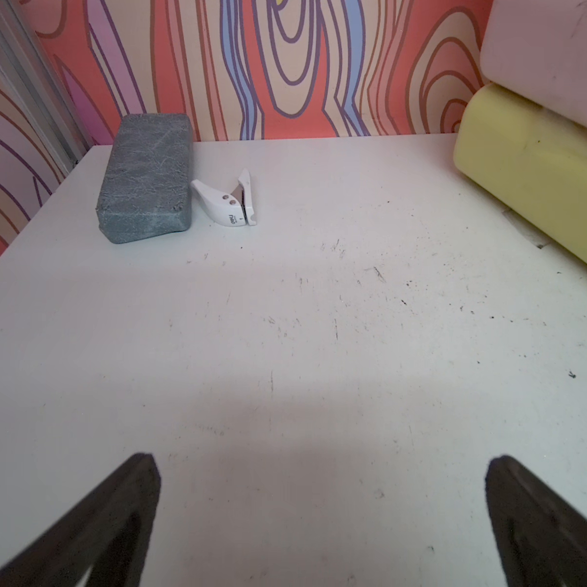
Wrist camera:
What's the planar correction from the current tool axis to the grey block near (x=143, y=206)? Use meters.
left by 0.147 metres, then up by 0.025 metres
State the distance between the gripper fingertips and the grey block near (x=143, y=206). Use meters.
about 0.247 metres
